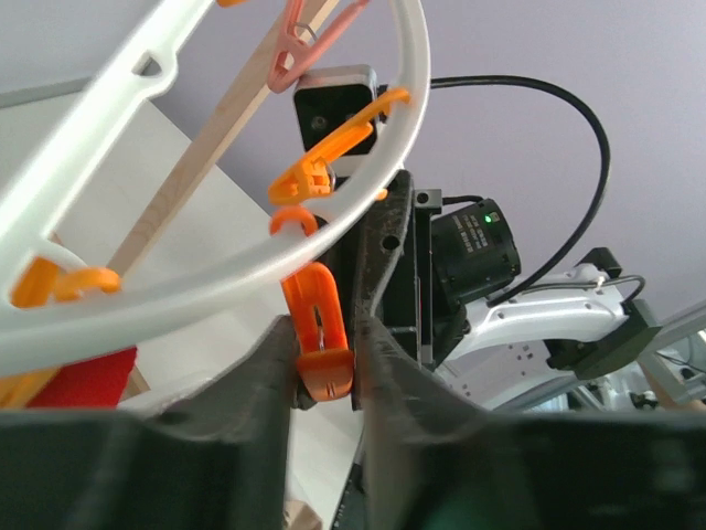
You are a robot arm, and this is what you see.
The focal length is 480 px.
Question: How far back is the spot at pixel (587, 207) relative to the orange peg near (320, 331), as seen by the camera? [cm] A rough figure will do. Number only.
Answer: 66

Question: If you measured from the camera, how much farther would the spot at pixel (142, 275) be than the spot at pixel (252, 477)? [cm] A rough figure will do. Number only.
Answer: 56

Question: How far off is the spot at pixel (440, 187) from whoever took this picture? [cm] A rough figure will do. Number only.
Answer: 85

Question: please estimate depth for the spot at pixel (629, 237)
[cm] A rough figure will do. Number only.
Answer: 79

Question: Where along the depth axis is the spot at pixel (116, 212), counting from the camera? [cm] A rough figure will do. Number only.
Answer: 66

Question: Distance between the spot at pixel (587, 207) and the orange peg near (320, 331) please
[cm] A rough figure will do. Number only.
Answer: 78

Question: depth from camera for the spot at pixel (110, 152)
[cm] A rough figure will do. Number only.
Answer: 72

